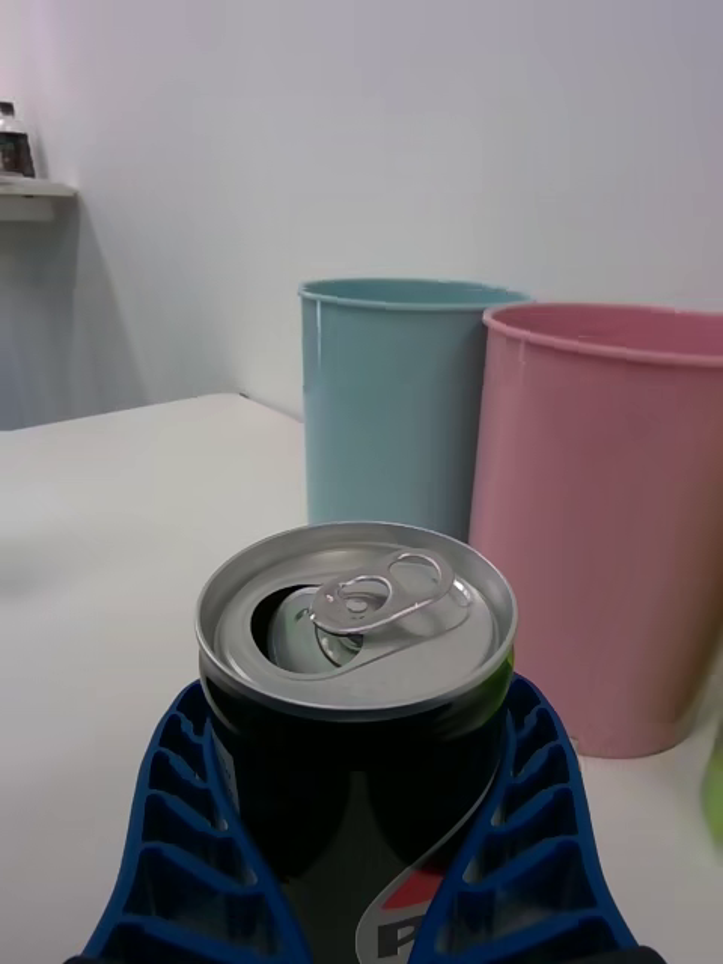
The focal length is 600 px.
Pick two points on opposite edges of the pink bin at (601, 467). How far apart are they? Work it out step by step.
True size ≈ 26.4 cm
Opposite edges: (596, 305), (596, 753)
Size in the image = 753 - 305 = 448 px
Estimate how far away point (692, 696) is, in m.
0.314
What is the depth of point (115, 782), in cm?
29.8
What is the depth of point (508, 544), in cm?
30.7
